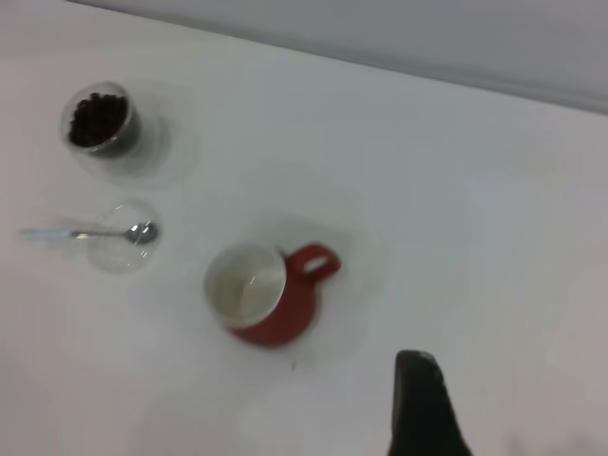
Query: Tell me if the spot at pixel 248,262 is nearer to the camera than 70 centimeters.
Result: yes
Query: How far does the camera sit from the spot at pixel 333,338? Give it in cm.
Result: 51.3 centimeters
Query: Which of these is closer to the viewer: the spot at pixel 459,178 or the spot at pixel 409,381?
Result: the spot at pixel 409,381
